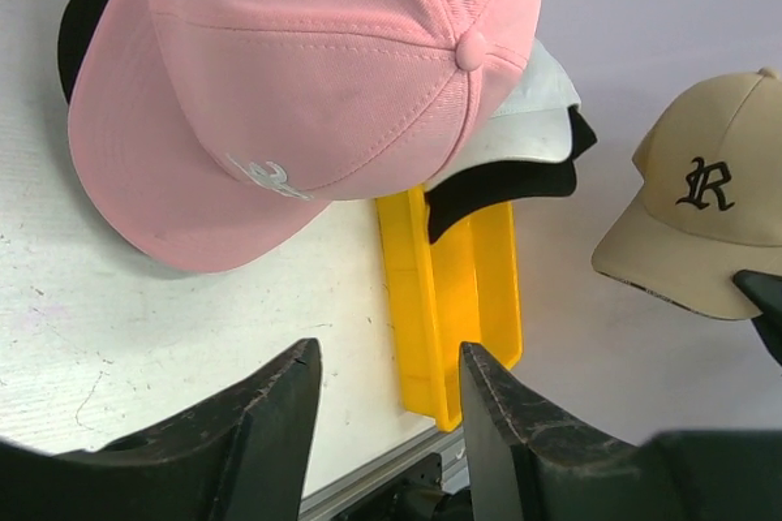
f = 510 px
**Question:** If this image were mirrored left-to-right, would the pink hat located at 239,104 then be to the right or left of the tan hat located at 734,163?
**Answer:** right

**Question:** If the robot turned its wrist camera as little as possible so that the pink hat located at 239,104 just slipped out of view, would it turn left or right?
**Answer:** right

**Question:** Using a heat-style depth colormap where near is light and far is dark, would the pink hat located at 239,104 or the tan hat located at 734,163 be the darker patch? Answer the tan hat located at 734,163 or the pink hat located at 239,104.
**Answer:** the tan hat

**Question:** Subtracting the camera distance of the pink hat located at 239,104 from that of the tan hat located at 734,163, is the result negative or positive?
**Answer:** positive

